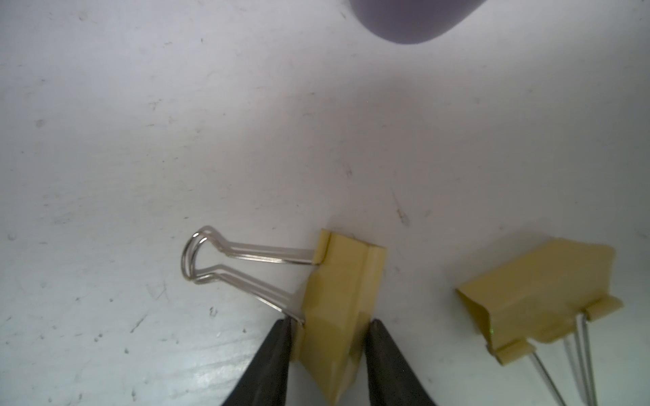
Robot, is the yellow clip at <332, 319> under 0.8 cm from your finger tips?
No
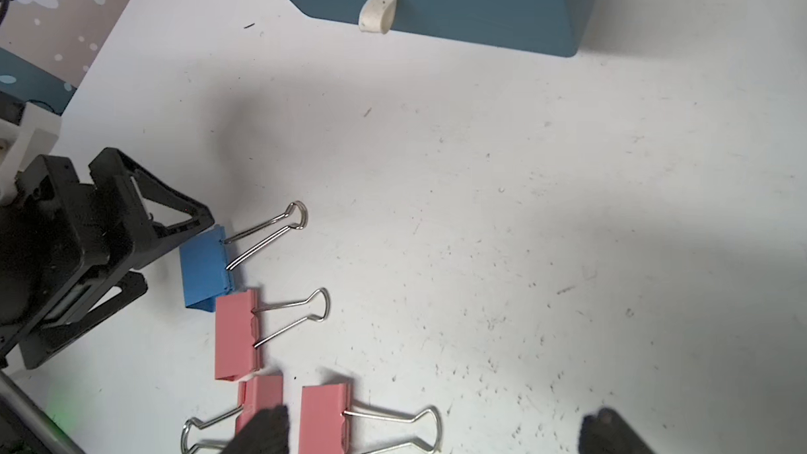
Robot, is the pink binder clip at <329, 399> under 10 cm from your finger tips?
No
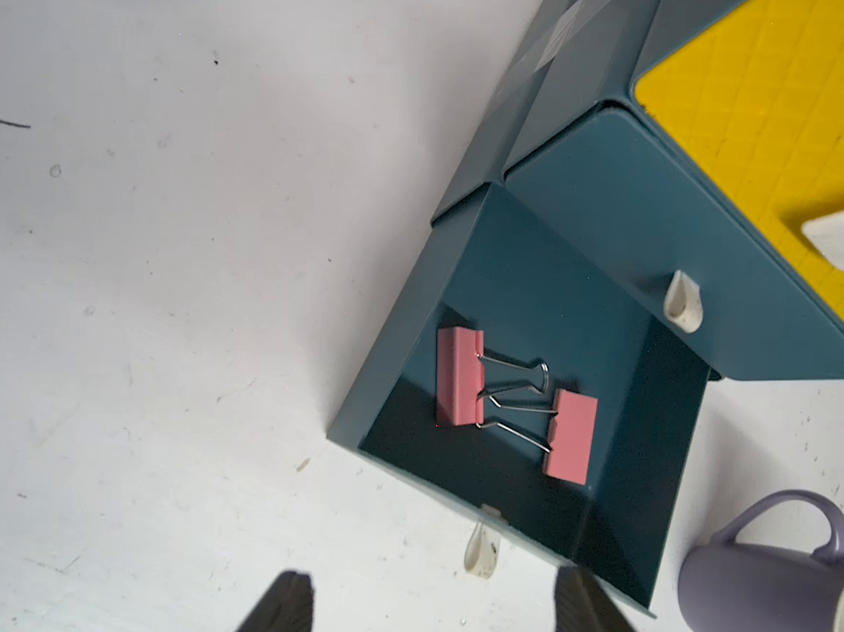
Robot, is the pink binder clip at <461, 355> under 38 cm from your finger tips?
Yes
